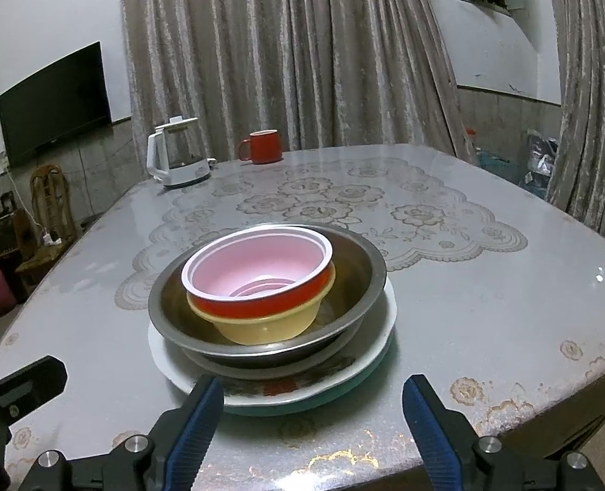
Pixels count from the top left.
I'm trying to tell which is farther from the camera, pixel (x=128, y=241) or pixel (x=154, y=100). Return JSON. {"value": "pixel (x=154, y=100)"}
Report the depth value at pixel (x=133, y=253). [mm] Return JSON. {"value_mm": 468}
Which of these two is further from the camera: pixel (x=551, y=112), pixel (x=160, y=400)? Return JSON. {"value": "pixel (x=551, y=112)"}
Which of the two, pixel (x=177, y=480) or pixel (x=539, y=120), is further from the camera? Return JSON. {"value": "pixel (x=539, y=120)"}
What's the spatial distance between pixel (x=551, y=112) and pixel (x=128, y=241)? [mm] Return JSON. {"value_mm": 3148}
